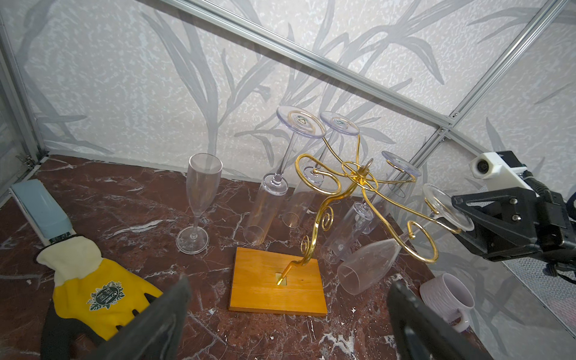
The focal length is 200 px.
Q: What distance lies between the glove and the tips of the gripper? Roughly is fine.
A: 0.38 m.
